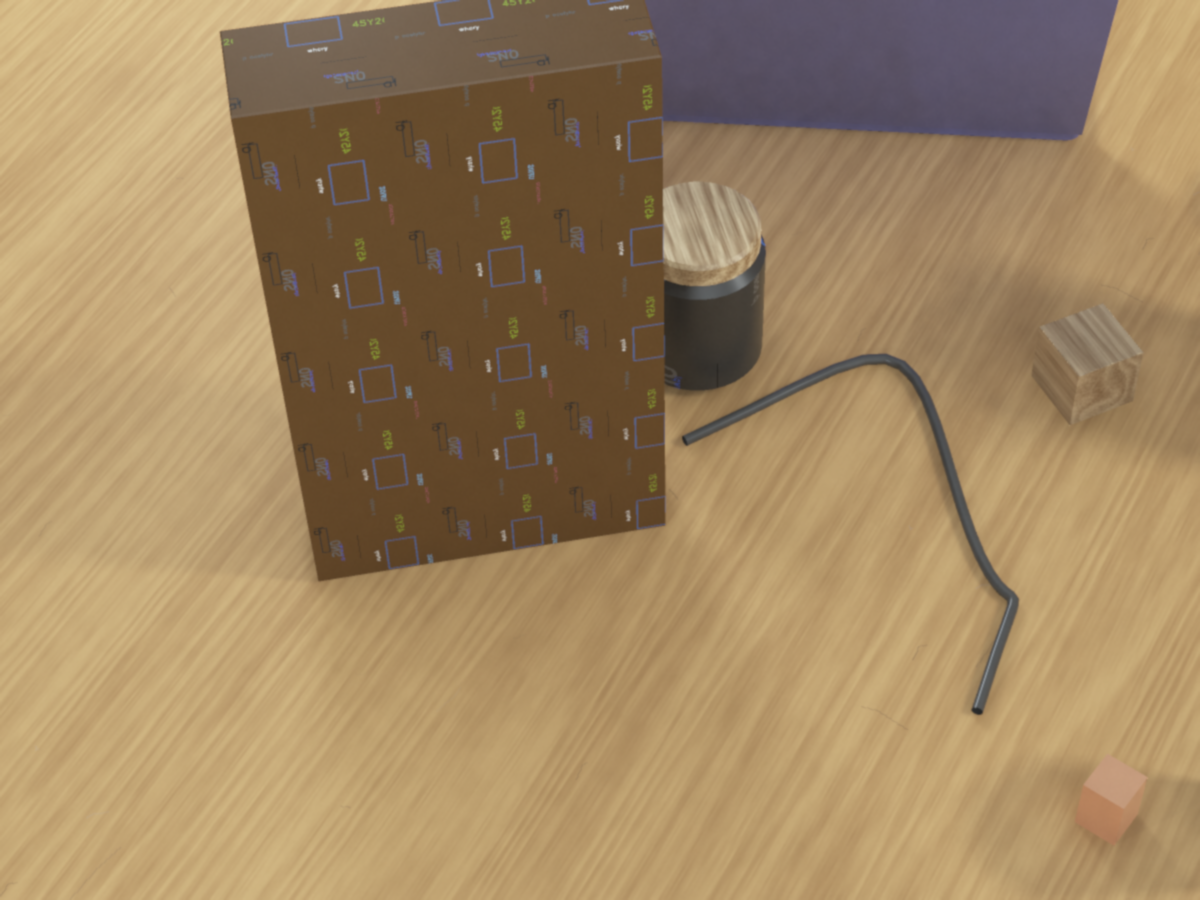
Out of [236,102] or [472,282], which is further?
[472,282]

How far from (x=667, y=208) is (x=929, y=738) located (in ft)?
0.998

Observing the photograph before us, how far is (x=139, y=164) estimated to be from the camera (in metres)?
1.422

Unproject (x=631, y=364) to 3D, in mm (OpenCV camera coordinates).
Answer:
(15, -40, 1141)

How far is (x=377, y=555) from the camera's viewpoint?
121.4 cm

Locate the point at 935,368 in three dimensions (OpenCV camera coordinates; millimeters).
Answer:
(180, -44, 1304)

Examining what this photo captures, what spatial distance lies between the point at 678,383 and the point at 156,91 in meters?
0.398

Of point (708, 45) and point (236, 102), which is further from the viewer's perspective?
point (708, 45)

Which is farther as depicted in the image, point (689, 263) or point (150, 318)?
point (150, 318)

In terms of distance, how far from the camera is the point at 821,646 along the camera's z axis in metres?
1.189

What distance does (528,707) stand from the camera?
117.0 centimetres

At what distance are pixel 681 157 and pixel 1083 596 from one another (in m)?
0.374

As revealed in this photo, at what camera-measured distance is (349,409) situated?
1.128 metres

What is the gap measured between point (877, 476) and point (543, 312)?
0.241 metres

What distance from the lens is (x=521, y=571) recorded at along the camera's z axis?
122.3 cm

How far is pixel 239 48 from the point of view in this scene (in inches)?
39.76

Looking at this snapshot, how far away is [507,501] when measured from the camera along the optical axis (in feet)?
3.939

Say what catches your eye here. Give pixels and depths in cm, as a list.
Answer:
- cube (1086, 363): 125.1 cm
- box (461, 270): 107.3 cm
